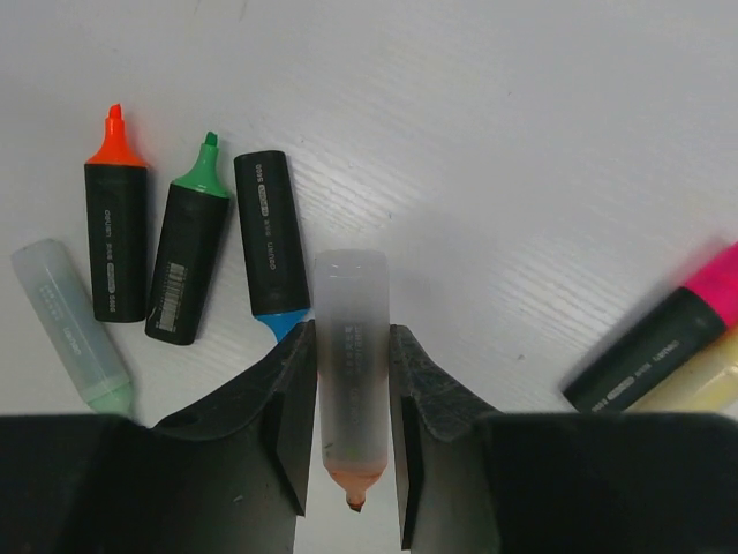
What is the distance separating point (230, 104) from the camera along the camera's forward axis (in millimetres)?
211

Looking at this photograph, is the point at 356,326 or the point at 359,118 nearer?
the point at 356,326

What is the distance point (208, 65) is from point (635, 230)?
21.4cm

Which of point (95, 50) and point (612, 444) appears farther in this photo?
point (95, 50)

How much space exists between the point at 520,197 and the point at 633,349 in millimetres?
85

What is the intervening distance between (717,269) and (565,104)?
9.9 cm

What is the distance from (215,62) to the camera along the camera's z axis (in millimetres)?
210

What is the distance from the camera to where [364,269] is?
15.0cm

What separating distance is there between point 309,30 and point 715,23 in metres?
0.181

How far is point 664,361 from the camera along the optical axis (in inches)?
7.82

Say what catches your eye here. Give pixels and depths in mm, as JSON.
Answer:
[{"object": "pink cap", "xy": [717, 284], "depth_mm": 194}, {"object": "pale yellow pen", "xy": [698, 387], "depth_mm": 201}]

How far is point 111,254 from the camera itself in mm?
207

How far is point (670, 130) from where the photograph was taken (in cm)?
20.3

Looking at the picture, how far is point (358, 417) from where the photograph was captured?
151 mm

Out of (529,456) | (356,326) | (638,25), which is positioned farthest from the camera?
(638,25)

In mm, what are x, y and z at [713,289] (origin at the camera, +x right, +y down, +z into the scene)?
(149, 2, 195)

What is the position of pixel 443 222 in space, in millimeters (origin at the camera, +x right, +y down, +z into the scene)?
(33, -29, 212)

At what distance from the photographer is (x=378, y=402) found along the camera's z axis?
153 millimetres
